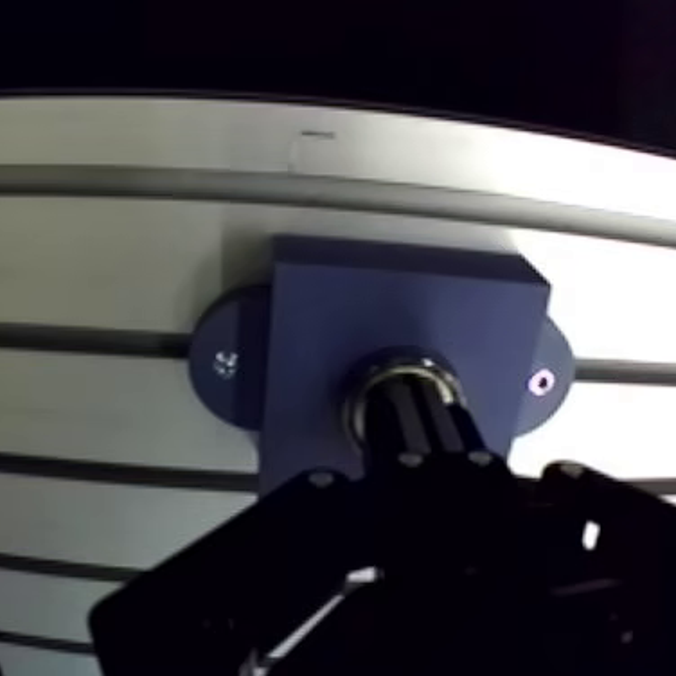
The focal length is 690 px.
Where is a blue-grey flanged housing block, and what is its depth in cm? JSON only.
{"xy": [405, 302], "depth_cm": 17.7}
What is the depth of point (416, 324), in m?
0.179
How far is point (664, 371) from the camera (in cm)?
22.5
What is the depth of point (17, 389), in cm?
21.3
